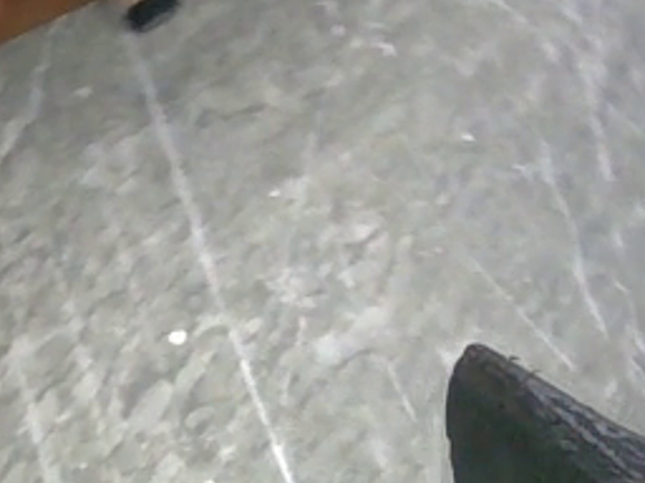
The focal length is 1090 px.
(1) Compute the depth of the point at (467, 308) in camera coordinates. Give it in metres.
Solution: It's roughly 0.582 metres from the lens.
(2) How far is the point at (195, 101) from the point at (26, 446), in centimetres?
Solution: My estimate is 20.0 centimetres.
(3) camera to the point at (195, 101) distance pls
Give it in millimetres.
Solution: Roughly 554 millimetres.
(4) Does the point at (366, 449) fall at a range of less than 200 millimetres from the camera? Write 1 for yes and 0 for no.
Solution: 0
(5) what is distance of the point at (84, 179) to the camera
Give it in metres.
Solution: Estimated at 0.507 metres.
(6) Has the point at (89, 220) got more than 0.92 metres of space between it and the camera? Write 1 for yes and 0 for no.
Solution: 0
